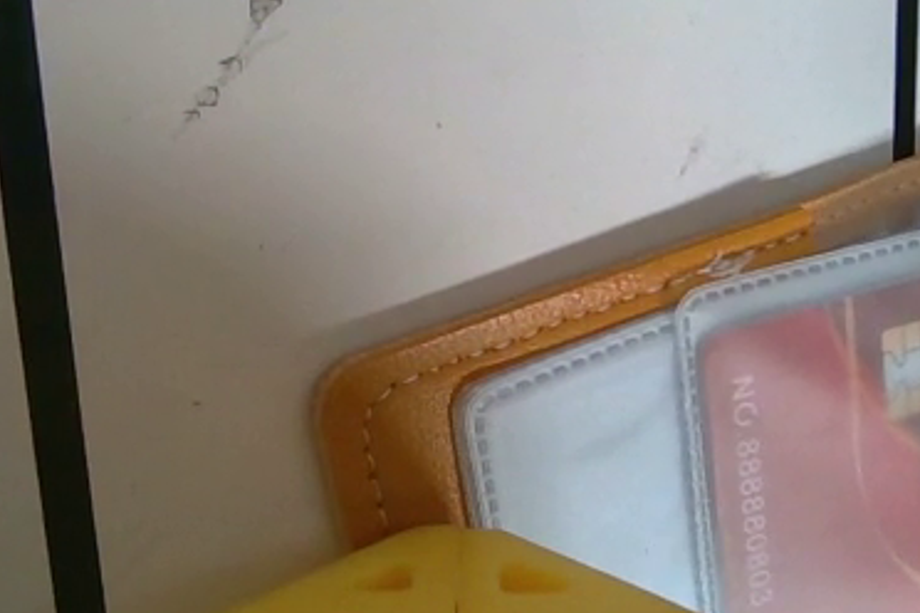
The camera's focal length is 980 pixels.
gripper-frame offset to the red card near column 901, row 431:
0.051 m to the right, 0.001 m up, 0.021 m forward
